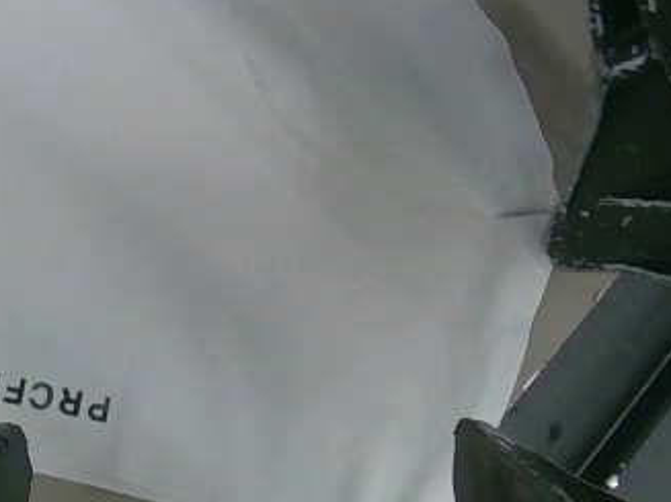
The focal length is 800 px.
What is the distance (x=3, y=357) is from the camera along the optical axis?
0.215 meters

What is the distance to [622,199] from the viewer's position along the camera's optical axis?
0.733 ft

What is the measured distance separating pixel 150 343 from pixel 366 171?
8.7cm

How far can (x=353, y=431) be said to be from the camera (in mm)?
242

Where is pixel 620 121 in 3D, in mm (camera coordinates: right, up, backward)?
(69, 31, -210)

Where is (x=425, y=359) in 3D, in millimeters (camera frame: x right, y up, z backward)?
(28, -34, -254)

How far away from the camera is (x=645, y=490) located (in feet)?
0.868

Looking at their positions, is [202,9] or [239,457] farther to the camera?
[202,9]

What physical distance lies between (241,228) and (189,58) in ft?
0.182

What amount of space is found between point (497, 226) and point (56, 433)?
0.503 ft

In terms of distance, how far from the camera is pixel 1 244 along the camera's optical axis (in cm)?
22.2

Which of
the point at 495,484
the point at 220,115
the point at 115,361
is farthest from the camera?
the point at 220,115

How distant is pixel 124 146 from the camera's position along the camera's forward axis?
0.784 feet

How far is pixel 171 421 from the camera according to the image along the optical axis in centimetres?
22.6

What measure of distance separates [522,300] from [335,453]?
0.263ft

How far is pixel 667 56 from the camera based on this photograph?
175 mm

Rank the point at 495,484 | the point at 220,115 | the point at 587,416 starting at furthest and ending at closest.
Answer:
the point at 587,416 → the point at 220,115 → the point at 495,484

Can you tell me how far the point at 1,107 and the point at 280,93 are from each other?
8.5 centimetres

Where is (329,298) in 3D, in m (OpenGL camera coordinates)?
(-0.002, -0.015, -0.248)

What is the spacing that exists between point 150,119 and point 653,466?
0.195 meters

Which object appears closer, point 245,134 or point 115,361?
point 115,361

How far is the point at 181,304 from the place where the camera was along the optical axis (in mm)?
234
